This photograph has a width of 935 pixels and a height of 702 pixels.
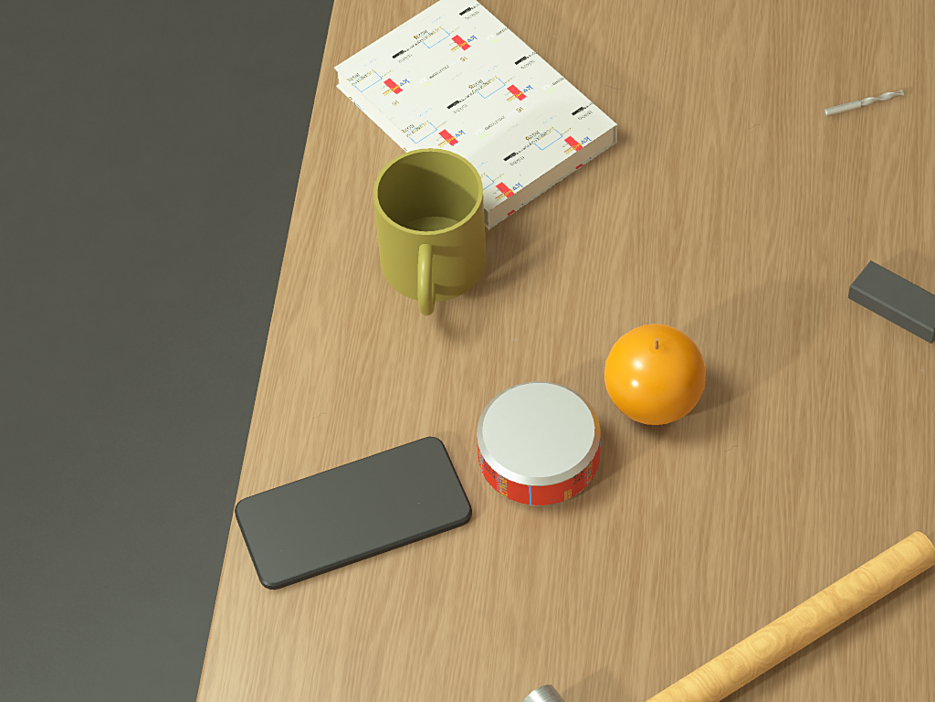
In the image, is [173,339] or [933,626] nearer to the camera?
[933,626]

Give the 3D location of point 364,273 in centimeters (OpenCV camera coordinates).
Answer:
(-7.5, -5.7, 184.2)

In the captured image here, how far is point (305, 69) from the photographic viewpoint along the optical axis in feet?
9.646

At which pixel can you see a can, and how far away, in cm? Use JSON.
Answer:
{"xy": [539, 443], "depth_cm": 171.2}

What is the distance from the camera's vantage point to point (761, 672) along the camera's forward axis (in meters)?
1.631

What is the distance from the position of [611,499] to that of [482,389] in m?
0.128

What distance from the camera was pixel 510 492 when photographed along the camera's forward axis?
1714mm

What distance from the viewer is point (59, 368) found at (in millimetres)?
2711

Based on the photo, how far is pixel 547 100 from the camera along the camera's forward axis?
6.236ft

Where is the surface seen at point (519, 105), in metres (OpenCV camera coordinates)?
(0.039, -0.186, 1.899)

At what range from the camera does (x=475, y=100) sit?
1.903 m

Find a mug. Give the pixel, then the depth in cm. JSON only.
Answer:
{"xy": [430, 205], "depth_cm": 185.3}

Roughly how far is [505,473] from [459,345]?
137 millimetres

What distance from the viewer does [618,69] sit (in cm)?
194.5

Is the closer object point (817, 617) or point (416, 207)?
point (817, 617)

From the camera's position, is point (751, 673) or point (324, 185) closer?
point (751, 673)

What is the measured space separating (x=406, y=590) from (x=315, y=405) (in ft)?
0.540

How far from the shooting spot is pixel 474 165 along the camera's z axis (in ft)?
6.126

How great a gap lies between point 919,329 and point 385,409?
0.384 metres
